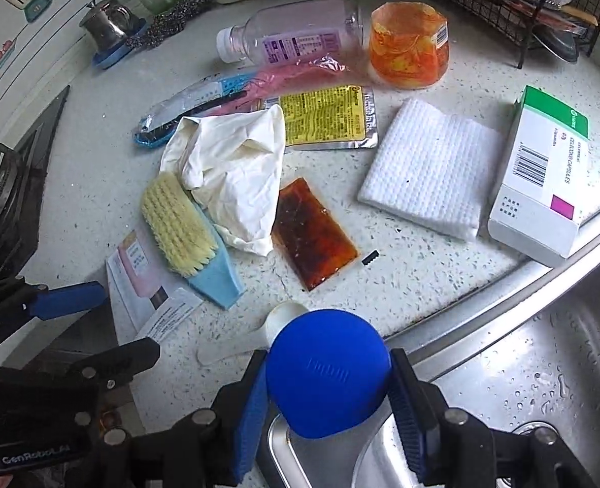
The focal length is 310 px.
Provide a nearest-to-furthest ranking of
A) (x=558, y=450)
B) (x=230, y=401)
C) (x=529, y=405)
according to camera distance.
(x=558, y=450), (x=230, y=401), (x=529, y=405)

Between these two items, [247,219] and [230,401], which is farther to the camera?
[247,219]

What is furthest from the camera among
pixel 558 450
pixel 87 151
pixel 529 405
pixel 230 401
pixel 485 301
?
pixel 87 151

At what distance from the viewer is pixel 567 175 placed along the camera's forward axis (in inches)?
5.43

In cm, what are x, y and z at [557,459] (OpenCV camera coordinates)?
(5.9, 4.9, 3.8)

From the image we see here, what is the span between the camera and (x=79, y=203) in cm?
28.3

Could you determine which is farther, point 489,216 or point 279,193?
point 279,193

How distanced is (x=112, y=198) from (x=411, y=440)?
0.313 m

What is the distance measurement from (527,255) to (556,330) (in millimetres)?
246

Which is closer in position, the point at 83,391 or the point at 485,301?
the point at 83,391

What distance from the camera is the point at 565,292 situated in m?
0.140

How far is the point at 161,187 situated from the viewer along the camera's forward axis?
21.2 centimetres

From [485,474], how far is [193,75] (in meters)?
0.390

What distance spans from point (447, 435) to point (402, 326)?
101 mm

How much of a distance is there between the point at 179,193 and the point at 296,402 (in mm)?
164

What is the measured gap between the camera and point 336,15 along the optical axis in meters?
0.213

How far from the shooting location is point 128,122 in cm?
30.6

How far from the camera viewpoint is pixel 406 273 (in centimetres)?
16.9

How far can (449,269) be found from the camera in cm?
16.2

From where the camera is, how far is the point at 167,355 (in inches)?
7.50

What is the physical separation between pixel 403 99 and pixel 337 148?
72mm

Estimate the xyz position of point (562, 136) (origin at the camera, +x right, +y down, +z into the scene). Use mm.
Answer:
(178, -83, 146)

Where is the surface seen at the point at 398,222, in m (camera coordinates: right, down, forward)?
(0.059, -0.014, 0.181)
